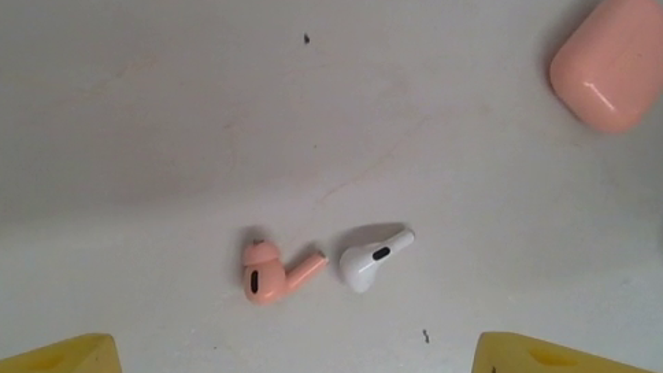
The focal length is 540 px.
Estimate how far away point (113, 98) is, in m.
0.189
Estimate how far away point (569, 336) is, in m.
0.224
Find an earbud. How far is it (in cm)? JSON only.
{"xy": [270, 283], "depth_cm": 18.5}
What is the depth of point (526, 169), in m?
0.225
